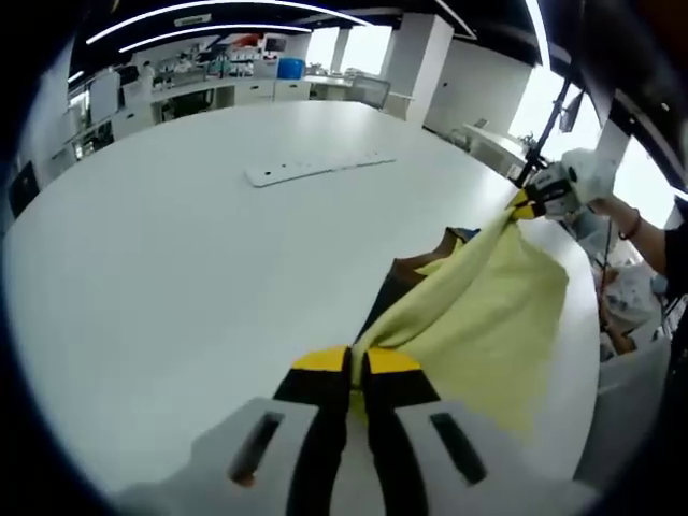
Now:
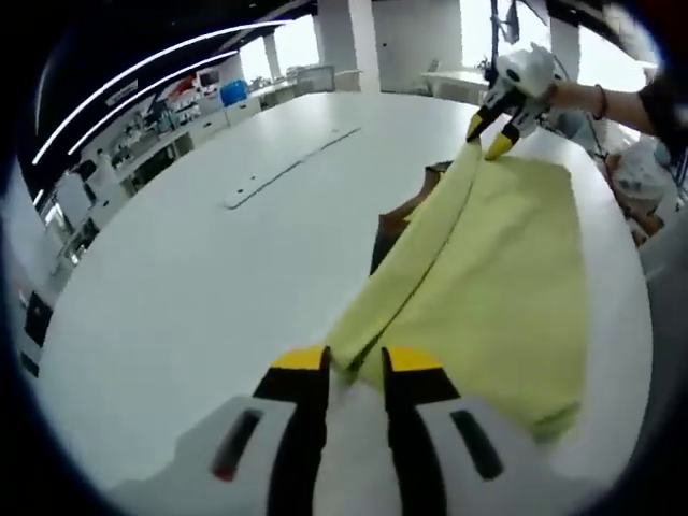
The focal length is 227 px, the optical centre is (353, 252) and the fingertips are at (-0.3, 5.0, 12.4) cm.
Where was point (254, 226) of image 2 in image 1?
[271, 216]
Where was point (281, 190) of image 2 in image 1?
[308, 189]
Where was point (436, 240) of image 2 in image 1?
[446, 300]
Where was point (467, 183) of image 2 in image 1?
[486, 255]
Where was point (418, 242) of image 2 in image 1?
[432, 297]
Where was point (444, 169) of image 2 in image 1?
[465, 235]
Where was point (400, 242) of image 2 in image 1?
[416, 291]
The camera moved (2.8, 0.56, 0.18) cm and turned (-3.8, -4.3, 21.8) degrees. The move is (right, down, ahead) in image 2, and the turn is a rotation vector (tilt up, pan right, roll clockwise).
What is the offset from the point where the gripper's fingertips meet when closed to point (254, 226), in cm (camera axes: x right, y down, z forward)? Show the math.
Same point in image 1: (271, 216)
Lens distortion: too large to triangulate
Estimated depth ≈ 24.0 cm
Right of the camera ≈ -11.3 cm
Down from the camera ≈ -3.0 cm
Offset = (right, down, depth) − fingertips = (-11.3, -3.0, 24.0) − (-0.3, 5.0, 12.4) = (-11.0, -8.0, 11.6) cm
Between the fingers? no
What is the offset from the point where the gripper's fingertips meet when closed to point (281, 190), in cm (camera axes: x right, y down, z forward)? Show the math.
Same point in image 1: (308, 189)
Lens distortion: too large to triangulate
Estimated depth ≈ 28.3 cm
Right of the camera ≈ -9.6 cm
Down from the camera ≈ -8.2 cm
Offset = (right, down, depth) − fingertips = (-9.6, -8.2, 28.3) − (-0.3, 5.0, 12.4) = (-9.3, -13.2, 15.9) cm
Between the fingers? no
